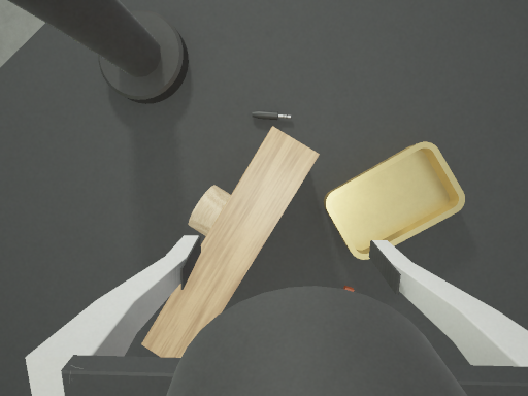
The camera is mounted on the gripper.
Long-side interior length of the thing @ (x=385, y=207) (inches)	4.2 inches
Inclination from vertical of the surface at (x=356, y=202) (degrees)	90 degrees
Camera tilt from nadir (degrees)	6 degrees
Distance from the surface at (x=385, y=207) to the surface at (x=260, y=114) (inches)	6.2 inches
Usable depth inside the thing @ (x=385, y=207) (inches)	0.7 inches
